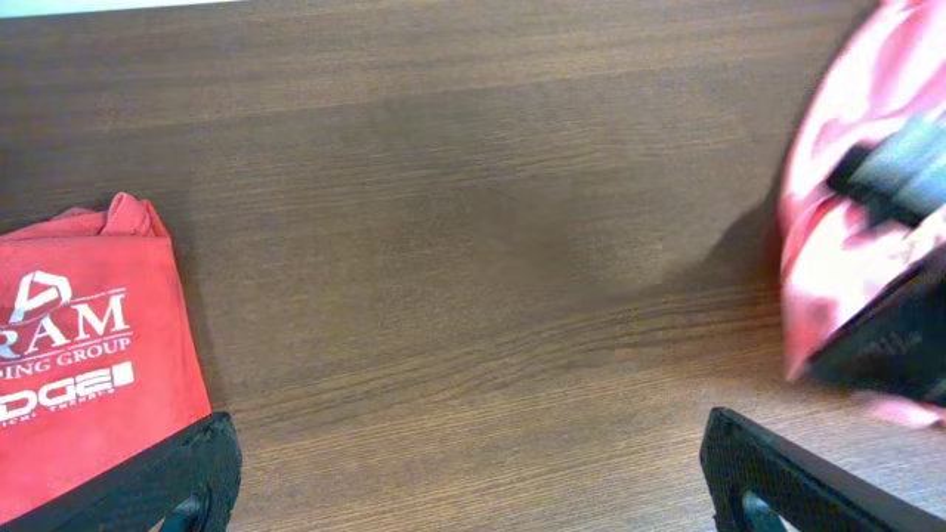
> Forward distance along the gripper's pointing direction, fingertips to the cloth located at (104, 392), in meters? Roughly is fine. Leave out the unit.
0.16
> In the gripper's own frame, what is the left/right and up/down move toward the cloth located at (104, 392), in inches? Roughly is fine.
9 left, 5 down
